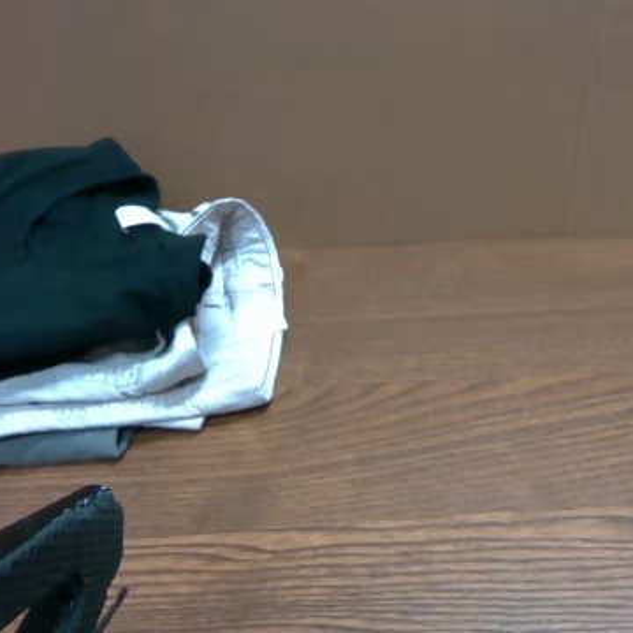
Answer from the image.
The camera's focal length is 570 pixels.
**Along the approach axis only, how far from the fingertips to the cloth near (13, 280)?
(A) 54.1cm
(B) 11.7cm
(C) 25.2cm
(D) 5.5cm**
(C)

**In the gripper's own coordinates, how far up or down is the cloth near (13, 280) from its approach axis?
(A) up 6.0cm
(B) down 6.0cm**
(B)

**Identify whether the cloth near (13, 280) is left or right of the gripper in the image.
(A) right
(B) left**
(B)

